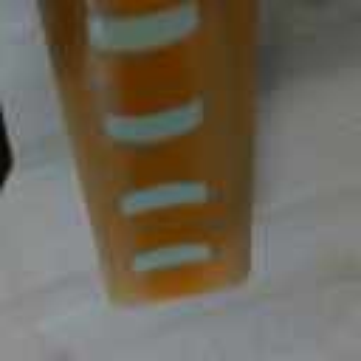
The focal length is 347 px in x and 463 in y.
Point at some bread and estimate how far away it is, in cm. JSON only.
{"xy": [156, 147], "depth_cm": 7.6}
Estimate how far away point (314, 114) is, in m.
0.10
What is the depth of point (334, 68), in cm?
9.9
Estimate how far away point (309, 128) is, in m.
0.11
